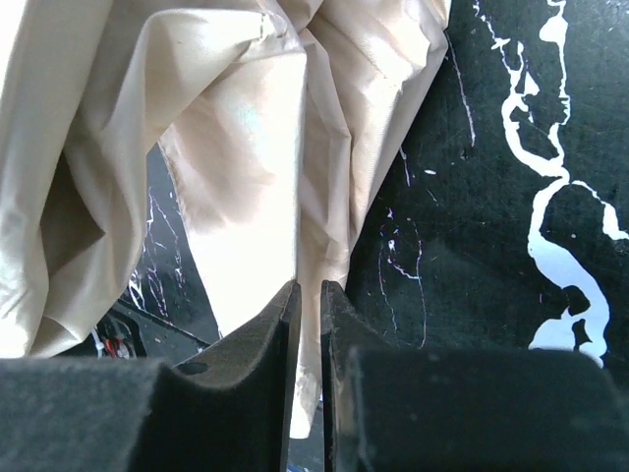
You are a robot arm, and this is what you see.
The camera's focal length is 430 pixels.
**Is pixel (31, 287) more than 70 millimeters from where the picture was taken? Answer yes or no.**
Yes

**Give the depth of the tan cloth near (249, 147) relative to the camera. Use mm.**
150

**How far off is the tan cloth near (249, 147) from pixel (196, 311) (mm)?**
202

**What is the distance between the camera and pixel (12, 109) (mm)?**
90

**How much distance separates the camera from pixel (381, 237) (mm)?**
180

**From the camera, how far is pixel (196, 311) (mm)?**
320

